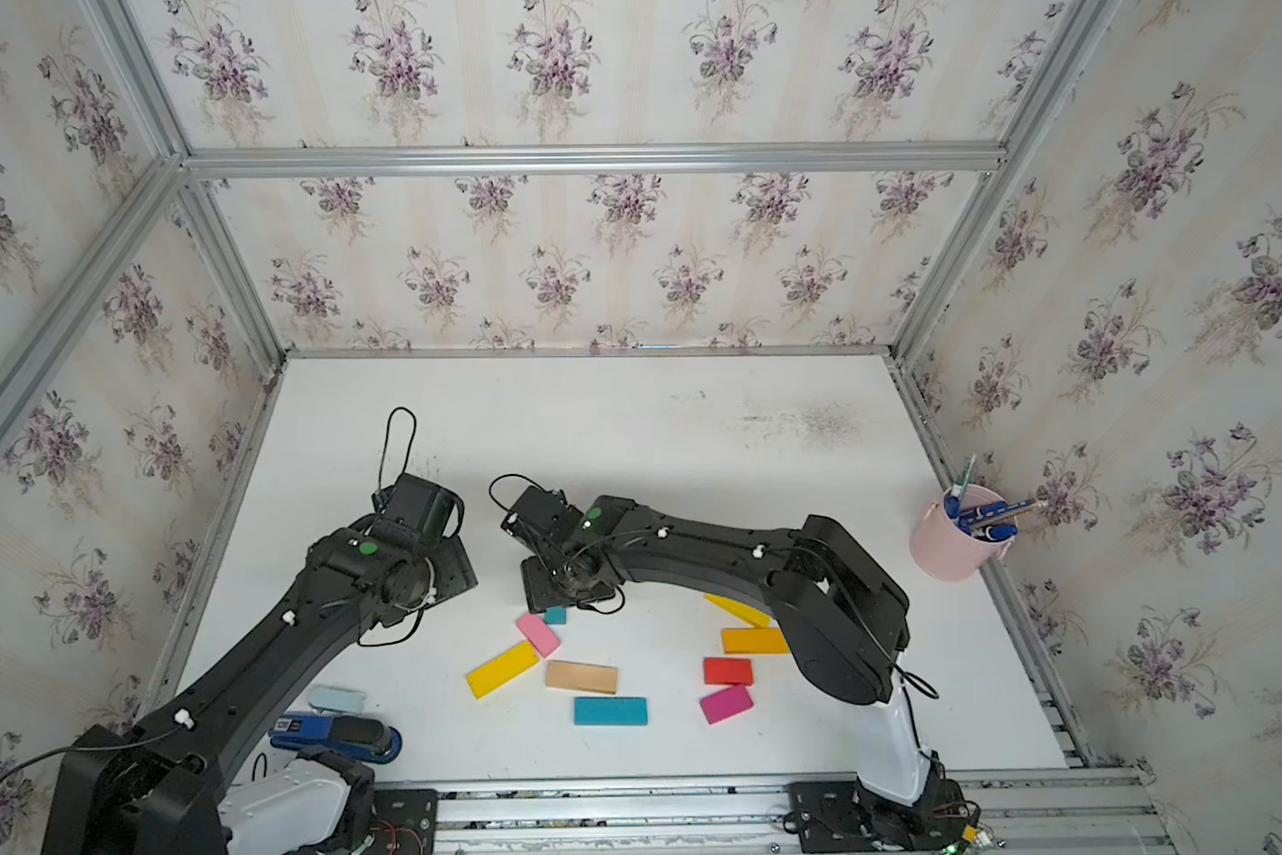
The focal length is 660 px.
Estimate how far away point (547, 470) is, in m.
1.10
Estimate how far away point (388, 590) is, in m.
0.57
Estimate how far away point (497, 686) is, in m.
0.84
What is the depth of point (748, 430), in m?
1.12
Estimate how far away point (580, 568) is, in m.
0.66
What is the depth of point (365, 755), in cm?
78.8
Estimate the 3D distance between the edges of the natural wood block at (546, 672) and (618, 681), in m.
0.09
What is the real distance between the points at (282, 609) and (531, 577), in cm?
34.4
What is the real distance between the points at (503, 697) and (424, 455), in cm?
40.7
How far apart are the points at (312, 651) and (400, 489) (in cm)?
16.7
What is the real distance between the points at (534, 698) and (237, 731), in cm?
46.4
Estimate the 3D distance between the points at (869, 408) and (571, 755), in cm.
75.6
